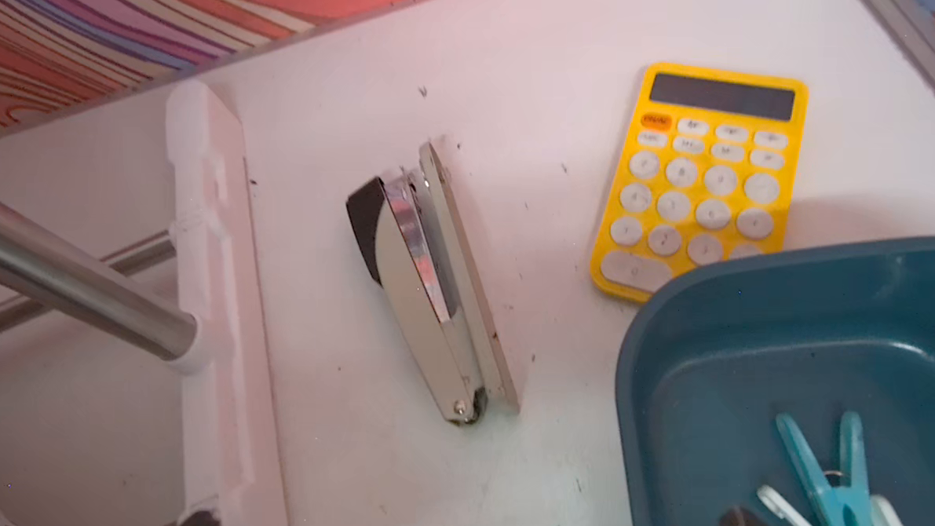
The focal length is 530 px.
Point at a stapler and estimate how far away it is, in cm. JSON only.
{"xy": [405, 220], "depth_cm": 29.9}
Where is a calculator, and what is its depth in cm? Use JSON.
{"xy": [698, 197], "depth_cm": 28.1}
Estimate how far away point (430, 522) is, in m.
0.25
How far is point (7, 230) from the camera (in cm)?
17.7
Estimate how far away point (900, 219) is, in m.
0.27
